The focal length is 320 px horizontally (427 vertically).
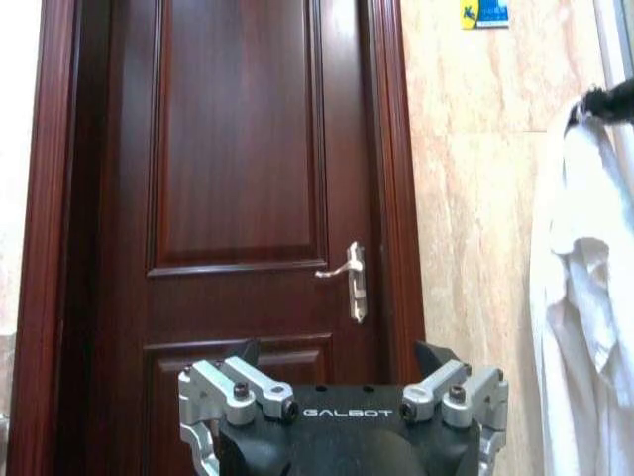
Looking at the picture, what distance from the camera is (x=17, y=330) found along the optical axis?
2.143 ft

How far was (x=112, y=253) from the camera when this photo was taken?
2.571 feet

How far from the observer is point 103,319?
2.497 ft

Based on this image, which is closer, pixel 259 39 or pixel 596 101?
pixel 596 101

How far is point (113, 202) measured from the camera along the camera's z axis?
0.802 meters

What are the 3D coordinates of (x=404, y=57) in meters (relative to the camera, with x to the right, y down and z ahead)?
(0.195, -0.324, 0.768)

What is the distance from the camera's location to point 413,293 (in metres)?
0.683

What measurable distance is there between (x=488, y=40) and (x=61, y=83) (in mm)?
1009

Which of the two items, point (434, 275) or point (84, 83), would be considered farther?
point (84, 83)

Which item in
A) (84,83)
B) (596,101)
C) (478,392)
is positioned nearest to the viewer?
(478,392)

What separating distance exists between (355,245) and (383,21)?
0.412 m

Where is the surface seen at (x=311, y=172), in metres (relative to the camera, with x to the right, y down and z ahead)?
(-0.029, -0.128, 0.833)

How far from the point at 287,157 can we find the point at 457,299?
482 mm

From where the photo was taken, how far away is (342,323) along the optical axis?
782 millimetres

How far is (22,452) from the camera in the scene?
0.619m

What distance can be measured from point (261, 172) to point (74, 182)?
41.7 centimetres

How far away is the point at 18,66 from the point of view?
2.506 feet

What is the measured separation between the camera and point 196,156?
0.827 meters

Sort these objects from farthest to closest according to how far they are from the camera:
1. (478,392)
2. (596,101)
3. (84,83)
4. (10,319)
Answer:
1. (84,83)
2. (10,319)
3. (596,101)
4. (478,392)

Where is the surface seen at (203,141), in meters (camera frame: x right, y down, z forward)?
(-0.309, -0.188, 0.833)

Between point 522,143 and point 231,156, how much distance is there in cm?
71.1

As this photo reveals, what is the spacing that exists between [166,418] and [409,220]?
649mm

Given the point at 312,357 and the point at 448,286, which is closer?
the point at 448,286
